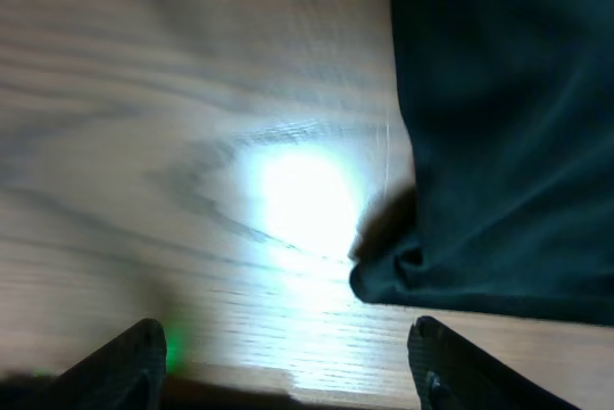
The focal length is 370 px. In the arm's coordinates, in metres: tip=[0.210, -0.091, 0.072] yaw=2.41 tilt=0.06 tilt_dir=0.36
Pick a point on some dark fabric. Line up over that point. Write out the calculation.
Dark fabric: at (524, 72)
Going straight down, the gripper lands at: (293, 189)
Error right in the picture ≈ 0.086 m
Error up in the picture ≈ 0.053 m
Picture right, in the arm's axes = (cos(yaw), sin(yaw)) = (cos(2.41), sin(2.41)) = (-0.744, 0.668)
Picture up, in the arm's axes = (-sin(yaw), cos(yaw)) = (-0.668, -0.744)
Move = error right × picture right + error up × picture up = 0.086 × (-0.744, 0.668) + 0.053 × (-0.668, -0.744) = (-0.099, 0.018) m
New position = tip + move = (0.210, -0.091) + (-0.099, 0.018) = (0.111, -0.073) m
Distance to move = √((-0.099)² + 0.018²) = 0.101 m
Already lined up (within 0.02 m)? 0.101 ≥ 0.02, so no
